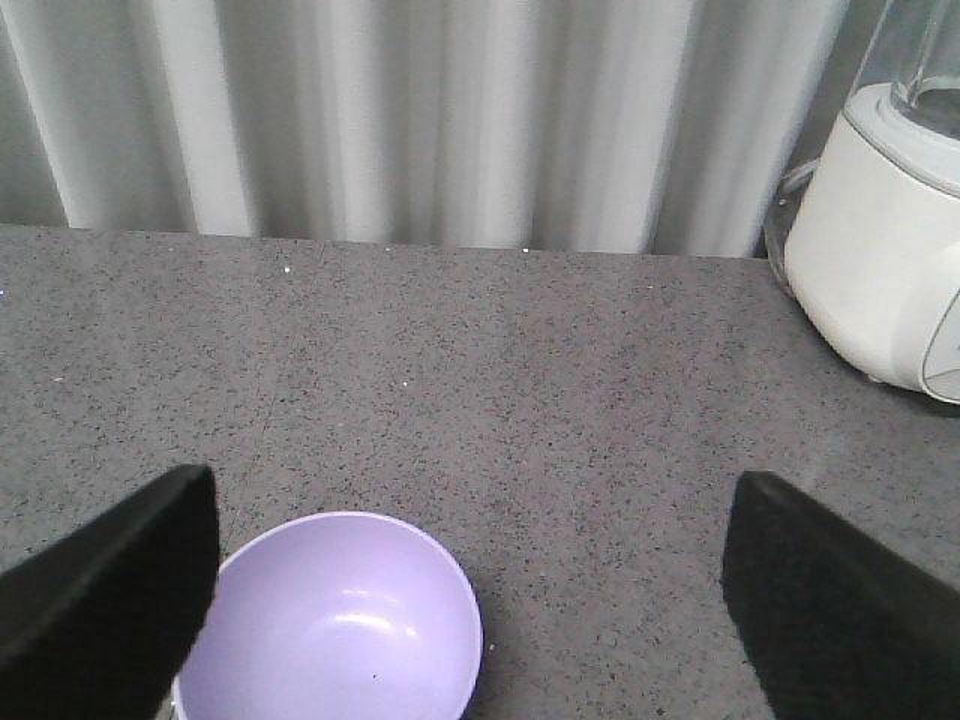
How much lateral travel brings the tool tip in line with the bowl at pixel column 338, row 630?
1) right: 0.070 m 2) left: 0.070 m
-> 2)
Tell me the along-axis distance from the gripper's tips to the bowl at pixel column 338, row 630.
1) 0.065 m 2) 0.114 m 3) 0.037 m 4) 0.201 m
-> 4)
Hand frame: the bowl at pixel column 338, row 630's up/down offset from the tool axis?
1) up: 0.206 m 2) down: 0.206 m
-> 2)
